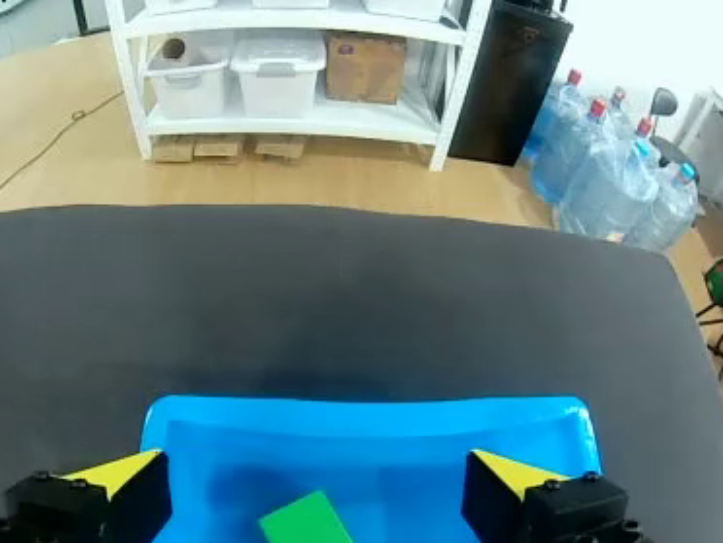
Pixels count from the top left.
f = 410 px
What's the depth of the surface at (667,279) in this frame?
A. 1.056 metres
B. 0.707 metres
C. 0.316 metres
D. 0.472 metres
C
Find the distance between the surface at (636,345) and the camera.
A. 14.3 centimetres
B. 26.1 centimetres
B
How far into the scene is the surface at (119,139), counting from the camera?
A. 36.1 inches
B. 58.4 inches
B
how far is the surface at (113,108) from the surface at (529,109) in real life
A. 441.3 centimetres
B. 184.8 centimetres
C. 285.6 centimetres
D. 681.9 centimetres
B
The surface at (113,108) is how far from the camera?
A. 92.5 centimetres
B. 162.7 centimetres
B
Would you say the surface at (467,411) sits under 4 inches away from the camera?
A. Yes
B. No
B
